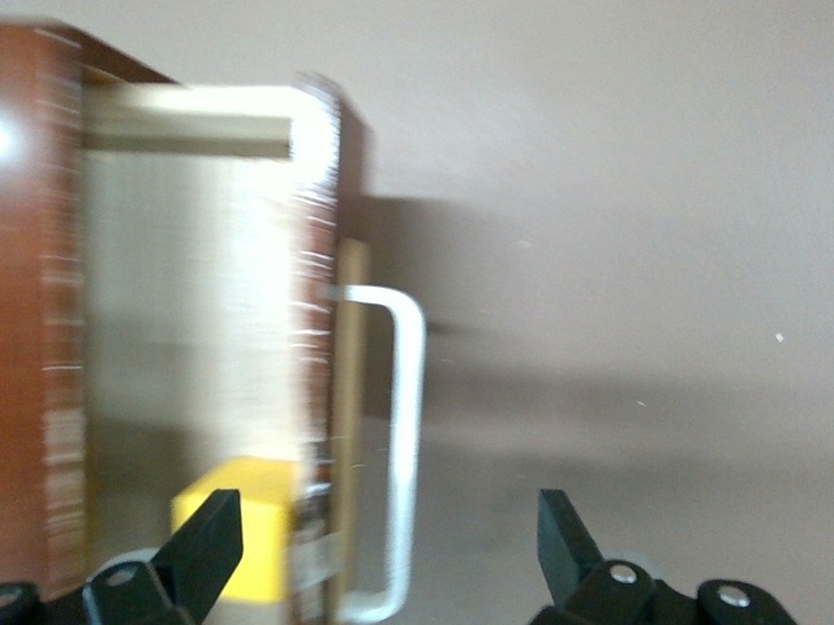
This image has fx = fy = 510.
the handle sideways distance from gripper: left by 0.023 metres
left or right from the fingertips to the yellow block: left
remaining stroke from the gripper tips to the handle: 0.103 metres
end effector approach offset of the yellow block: 0.072 metres
